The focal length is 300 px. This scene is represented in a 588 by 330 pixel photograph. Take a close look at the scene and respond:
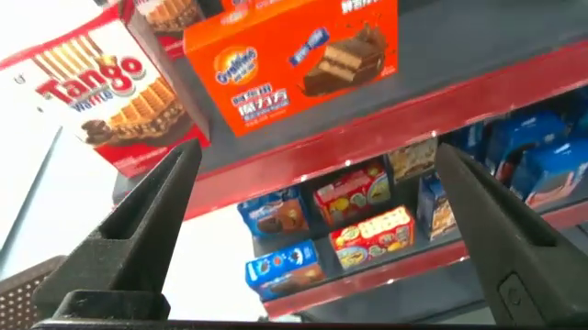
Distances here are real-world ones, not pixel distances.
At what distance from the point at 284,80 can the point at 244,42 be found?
49 millimetres

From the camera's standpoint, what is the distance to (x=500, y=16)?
31.7cm

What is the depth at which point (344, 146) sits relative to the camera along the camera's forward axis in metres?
0.283

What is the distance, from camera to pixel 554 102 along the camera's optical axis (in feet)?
1.858

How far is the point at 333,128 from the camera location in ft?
0.911

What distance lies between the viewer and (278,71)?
259mm

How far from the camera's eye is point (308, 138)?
0.278 m

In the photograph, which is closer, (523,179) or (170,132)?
(170,132)

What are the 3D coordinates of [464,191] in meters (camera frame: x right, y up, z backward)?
(0.057, -0.008, -0.101)

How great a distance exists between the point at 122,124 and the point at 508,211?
281 mm

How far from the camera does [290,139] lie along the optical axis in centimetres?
28.2

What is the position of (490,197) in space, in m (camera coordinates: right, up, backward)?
(0.059, -0.009, -0.091)

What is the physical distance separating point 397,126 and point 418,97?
0.032 meters

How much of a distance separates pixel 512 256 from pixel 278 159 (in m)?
0.219

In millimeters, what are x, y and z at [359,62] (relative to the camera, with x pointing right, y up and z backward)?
(59, 96, -276)

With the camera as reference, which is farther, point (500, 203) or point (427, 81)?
point (427, 81)

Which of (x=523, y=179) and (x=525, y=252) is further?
(x=523, y=179)

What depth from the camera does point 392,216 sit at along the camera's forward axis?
0.570m

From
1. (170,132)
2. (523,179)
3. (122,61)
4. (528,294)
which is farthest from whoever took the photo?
(523,179)

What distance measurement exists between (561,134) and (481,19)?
0.363 metres

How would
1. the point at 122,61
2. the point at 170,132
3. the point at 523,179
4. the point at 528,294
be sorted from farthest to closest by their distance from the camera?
1. the point at 523,179
2. the point at 170,132
3. the point at 122,61
4. the point at 528,294

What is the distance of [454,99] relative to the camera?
0.277 metres

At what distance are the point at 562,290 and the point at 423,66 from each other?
0.908 ft
